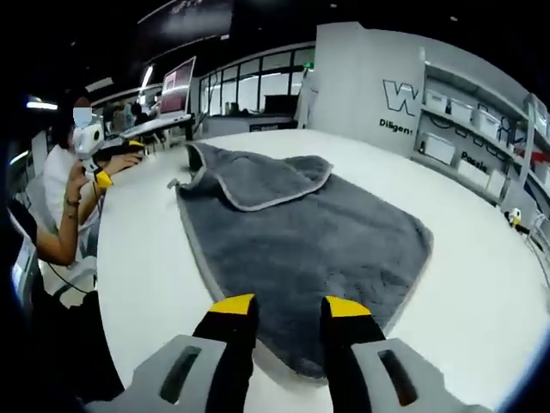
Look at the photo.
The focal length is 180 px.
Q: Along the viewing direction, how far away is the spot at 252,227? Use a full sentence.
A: Relative to the camera, the spot at 252,227 sits at a depth of 8.7 inches.
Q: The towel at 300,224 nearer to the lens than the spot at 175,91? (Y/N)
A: Y
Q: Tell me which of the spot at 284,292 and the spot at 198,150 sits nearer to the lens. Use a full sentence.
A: Between the spot at 198,150 and the spot at 284,292, the nearer to the camera turns out to be the spot at 284,292.
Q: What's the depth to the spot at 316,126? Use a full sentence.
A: The camera sees the spot at 316,126 at a depth of 103.6 inches.
